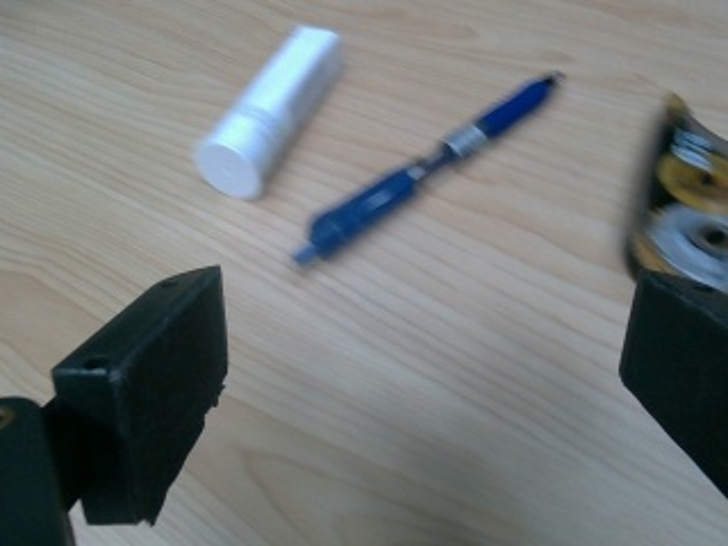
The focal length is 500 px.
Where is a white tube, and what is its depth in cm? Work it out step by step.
Pixel: (269, 110)
Opposite edges: (244, 90), (301, 127)
Size in the image = √((301 − 244)² + (127 − 90)²) = 68 px
Actual size ≈ 2.6 cm
Distance = focal length × actual size / size in the image = 500 × 2.6 / 68 = 19.1 cm
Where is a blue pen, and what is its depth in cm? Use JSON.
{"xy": [428, 169], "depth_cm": 18.6}
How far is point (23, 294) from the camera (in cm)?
16.9
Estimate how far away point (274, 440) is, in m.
0.139
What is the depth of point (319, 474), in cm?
13.3
